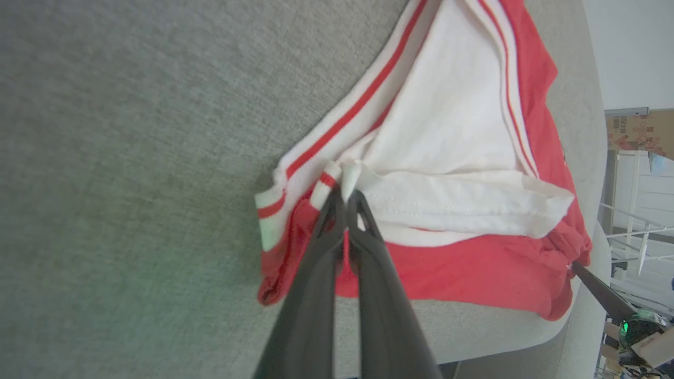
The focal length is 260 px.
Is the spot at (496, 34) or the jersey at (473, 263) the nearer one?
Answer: spot at (496, 34)
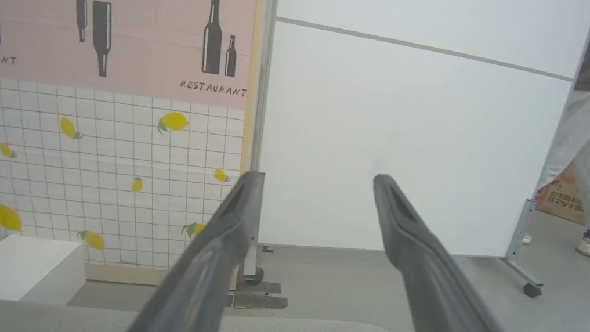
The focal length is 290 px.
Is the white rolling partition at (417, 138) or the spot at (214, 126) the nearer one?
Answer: spot at (214, 126)
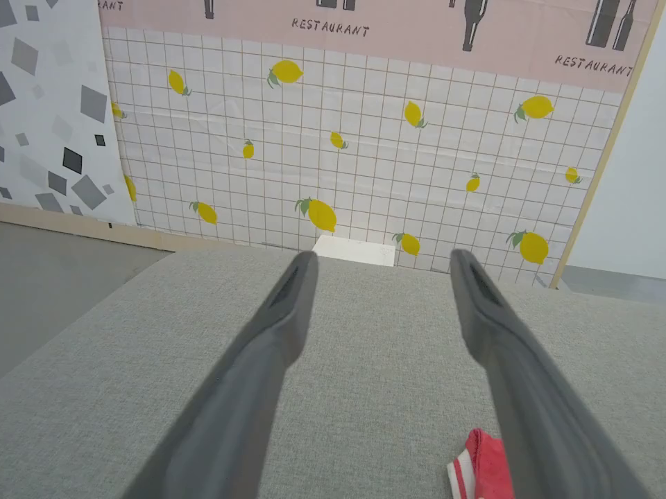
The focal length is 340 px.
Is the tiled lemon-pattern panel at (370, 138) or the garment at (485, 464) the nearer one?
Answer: garment
